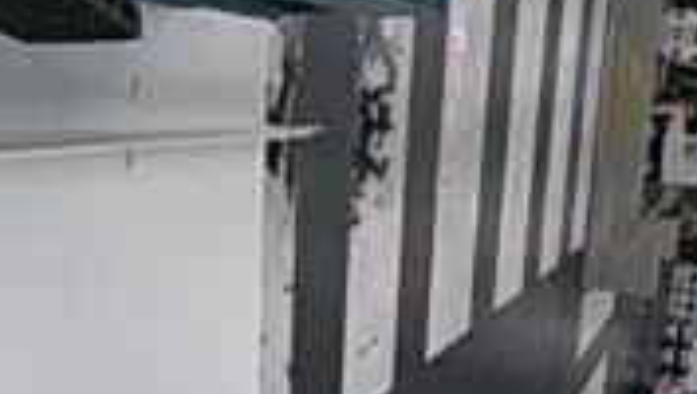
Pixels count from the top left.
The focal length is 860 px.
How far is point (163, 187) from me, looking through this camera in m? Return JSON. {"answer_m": 0.51}
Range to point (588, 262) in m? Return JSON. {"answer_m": 6.48}
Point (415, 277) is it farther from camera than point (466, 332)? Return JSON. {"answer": false}
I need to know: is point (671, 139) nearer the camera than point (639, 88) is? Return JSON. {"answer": false}
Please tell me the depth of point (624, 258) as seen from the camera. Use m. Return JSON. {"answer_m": 6.50}
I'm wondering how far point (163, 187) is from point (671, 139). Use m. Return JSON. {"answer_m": 8.87}
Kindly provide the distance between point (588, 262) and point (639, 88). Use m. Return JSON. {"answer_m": 1.56}
